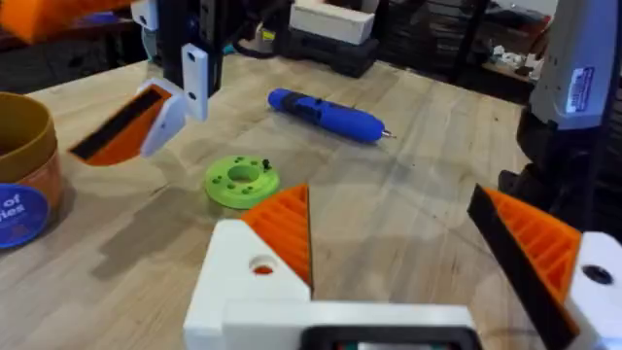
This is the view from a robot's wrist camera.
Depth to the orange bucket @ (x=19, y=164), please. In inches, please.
11 inches.
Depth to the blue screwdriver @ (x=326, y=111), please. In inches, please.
23 inches.
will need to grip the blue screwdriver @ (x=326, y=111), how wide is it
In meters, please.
0.04 meters.
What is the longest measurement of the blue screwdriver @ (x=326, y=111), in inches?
9 inches.
